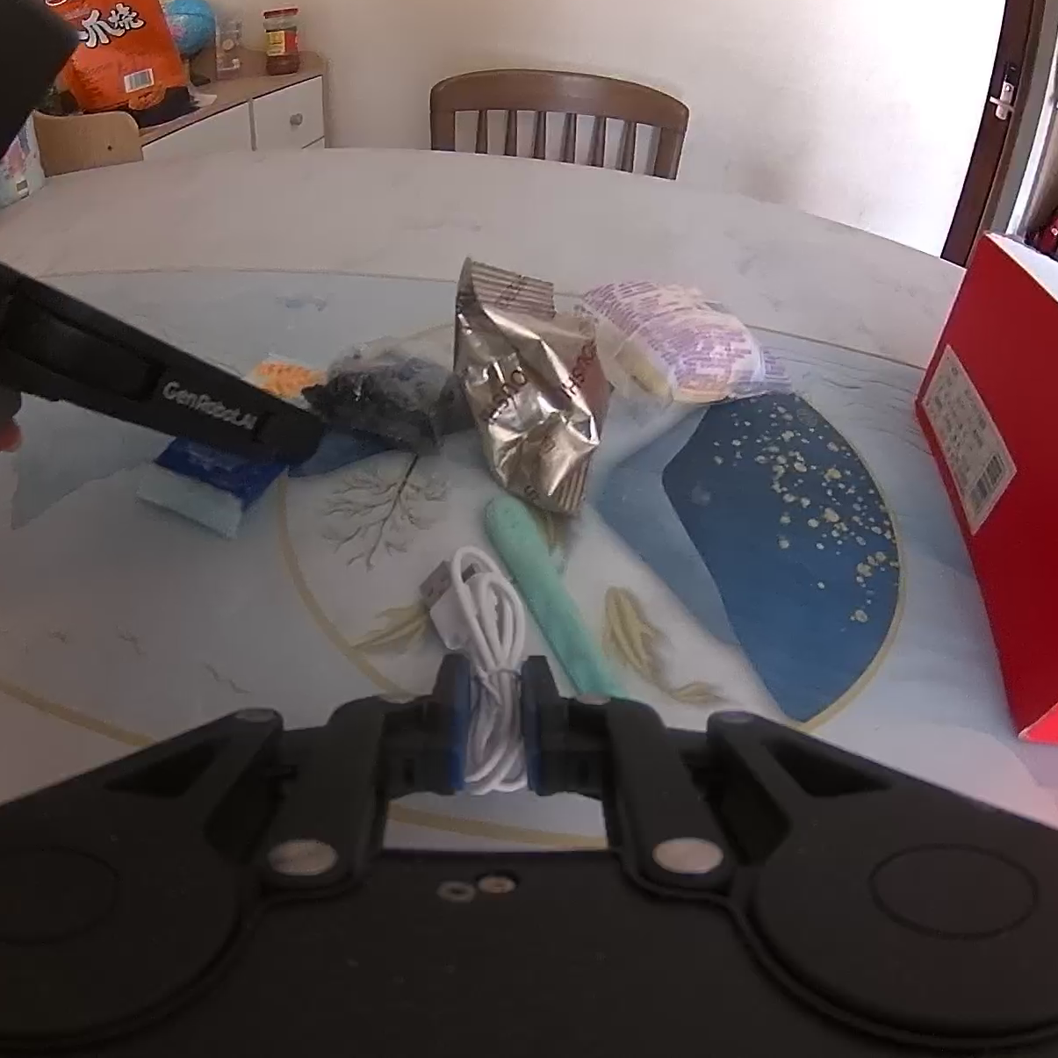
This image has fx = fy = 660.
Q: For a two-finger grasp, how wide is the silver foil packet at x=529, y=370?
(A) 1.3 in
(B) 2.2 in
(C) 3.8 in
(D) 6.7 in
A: (B)
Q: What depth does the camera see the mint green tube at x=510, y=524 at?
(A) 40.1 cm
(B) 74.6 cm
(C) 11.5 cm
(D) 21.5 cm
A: (D)
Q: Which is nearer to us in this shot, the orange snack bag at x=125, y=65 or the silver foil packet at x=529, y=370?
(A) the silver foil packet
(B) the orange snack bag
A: (A)
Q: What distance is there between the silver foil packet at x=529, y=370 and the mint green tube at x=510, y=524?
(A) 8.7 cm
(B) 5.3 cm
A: (B)
